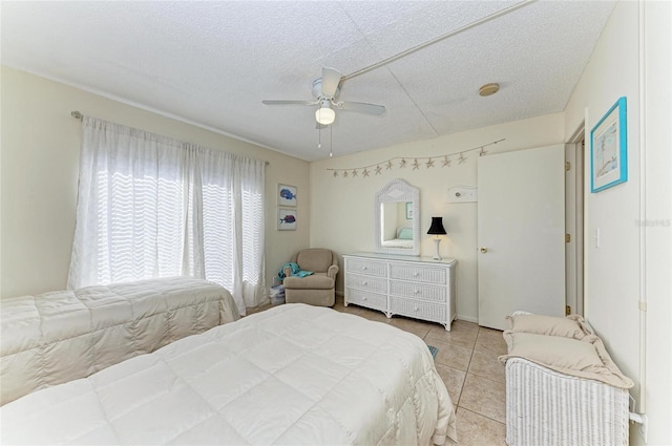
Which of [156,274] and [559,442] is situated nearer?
[559,442]

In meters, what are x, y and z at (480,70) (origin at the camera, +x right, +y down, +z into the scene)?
(1.16, -1.22, 1.98)

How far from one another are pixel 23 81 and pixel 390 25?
2982 millimetres

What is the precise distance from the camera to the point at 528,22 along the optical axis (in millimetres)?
1503

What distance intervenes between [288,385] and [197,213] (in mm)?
2694

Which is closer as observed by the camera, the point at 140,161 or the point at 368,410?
the point at 368,410

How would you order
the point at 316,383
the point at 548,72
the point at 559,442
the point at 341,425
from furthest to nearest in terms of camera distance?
1. the point at 548,72
2. the point at 559,442
3. the point at 316,383
4. the point at 341,425

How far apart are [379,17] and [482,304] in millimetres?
3156

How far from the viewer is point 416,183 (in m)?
3.65

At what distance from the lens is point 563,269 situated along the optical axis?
2617 mm

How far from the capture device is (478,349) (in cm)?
253

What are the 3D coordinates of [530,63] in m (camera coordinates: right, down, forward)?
(1.49, -1.22, 1.88)

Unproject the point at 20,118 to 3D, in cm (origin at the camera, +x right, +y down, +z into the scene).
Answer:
(-262, -87, 204)

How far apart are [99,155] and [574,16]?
389 centimetres

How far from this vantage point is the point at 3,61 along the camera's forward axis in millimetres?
1938

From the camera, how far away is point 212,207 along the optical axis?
3.28 m

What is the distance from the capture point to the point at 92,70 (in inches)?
80.6

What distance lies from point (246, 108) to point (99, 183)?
1612 millimetres

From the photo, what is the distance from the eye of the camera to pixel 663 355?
965mm

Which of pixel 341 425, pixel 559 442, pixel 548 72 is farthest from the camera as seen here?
pixel 548 72

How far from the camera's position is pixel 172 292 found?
2230 millimetres

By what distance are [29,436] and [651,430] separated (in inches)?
90.0

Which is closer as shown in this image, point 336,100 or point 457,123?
point 336,100
